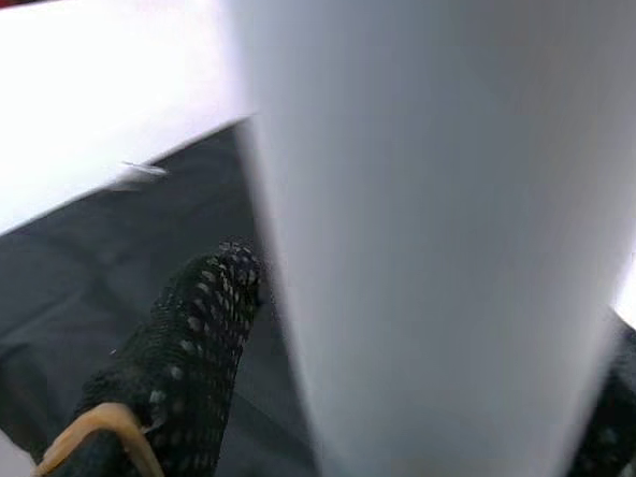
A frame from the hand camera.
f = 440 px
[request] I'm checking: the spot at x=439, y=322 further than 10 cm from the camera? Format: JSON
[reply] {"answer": false}
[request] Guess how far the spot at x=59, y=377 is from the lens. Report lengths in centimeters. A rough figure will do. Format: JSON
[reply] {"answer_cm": 24}
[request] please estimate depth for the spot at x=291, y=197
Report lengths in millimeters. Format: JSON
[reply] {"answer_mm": 56}
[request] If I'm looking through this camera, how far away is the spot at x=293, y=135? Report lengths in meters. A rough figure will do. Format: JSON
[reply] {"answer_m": 0.05}
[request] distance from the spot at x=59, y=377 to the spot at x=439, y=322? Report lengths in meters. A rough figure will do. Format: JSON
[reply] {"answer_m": 0.24}
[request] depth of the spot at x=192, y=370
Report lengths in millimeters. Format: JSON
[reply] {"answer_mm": 61}
